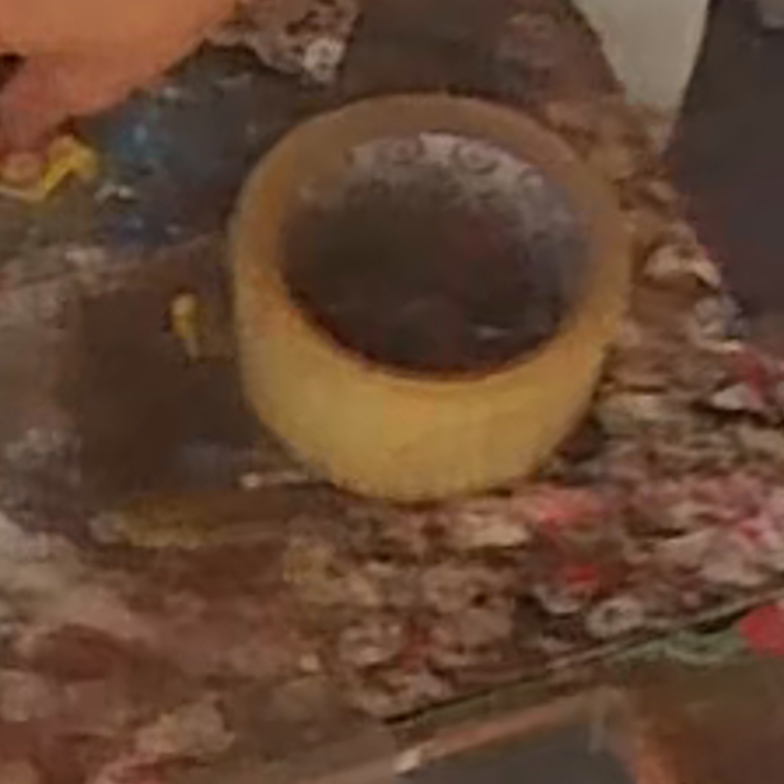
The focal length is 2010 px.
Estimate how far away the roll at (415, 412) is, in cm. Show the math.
Edges: (425, 93), (425, 501)
Physical size ≈ 11.0 cm
Apparent size = 501 − 93 = 408 px
Distance = focal length × physical size ÷ apparent size = 2010 × 11.0 ÷ 408 = 54.2 cm
